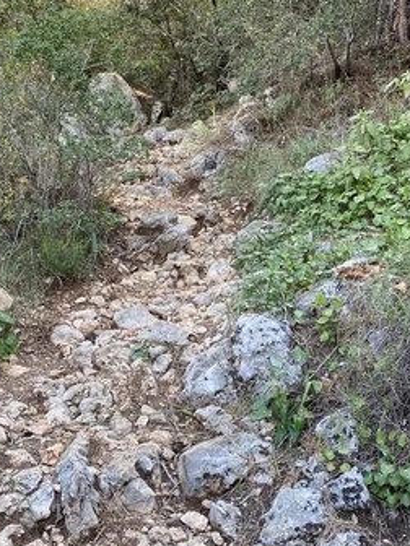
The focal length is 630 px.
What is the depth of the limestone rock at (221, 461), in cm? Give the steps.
Edges: (178, 480), (263, 450)
True size ≈ 30.8 cm
Size in pixels = sqrt((263 - 178)^2 + (480 - 450)^2) = 90 px
Distance = focal length * true size / size in pixels = 630 * 30.8 / 90 = 215.6 cm
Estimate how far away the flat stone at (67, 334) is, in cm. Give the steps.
Edges: (50, 338), (84, 338)
True size ≈ 16.5 cm
Size in pixels = 84 - 50 = 34 px
Distance = focal length * true size / size in pixels = 630 * 16.5 / 34 = 305.7 cm
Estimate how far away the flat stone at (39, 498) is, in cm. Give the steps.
Edges: (44, 479), (44, 521)
True size ≈ 13.4 cm
Size in pixels = 521 - 479 = 42 px
Distance = focal length * true size / size in pixels = 630 * 13.4 / 42 = 201.0 cm
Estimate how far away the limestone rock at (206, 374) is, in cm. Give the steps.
Edges: (228, 340), (186, 404)
True size ≈ 30.5 cm
Size in pixels = sqrt((228 - 186)^2 + (404 - 340)^2) = 77 px
Distance = focal length * true size / size in pixels = 630 * 30.5 / 77 = 249.5 cm
